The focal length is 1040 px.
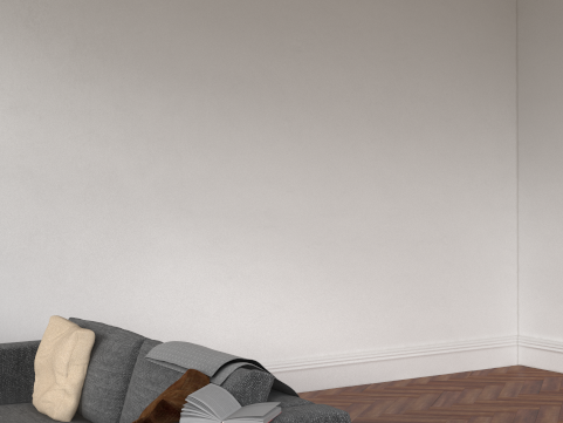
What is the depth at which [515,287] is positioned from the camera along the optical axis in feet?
27.3

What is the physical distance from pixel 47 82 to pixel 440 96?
298 centimetres

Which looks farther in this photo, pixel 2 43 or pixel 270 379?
pixel 2 43

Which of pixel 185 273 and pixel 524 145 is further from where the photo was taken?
pixel 524 145

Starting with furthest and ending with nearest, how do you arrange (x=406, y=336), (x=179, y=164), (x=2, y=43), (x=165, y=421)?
(x=406, y=336) > (x=179, y=164) > (x=2, y=43) > (x=165, y=421)

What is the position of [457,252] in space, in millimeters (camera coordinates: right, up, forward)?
(1372, -318, 8042)

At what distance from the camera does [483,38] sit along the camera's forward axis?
8.16m

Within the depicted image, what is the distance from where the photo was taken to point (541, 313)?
8077 millimetres

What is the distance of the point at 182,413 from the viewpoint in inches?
130

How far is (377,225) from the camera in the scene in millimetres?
7704

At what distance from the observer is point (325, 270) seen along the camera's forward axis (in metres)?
7.50

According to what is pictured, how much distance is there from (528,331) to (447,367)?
2.55 ft

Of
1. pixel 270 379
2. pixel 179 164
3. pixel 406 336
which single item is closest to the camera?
pixel 270 379

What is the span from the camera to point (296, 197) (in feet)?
24.3

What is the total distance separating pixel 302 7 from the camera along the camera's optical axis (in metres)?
7.42

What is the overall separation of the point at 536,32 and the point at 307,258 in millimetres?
2589

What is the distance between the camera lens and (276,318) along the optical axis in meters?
7.32

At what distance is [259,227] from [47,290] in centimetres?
151

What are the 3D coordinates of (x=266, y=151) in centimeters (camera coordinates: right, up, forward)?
(-10, 41, 729)

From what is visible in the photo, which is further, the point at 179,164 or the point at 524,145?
the point at 524,145

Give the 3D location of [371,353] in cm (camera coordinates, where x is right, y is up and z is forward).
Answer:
(67, -106, 767)

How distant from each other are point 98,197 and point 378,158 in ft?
6.99

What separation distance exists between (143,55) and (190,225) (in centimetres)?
113
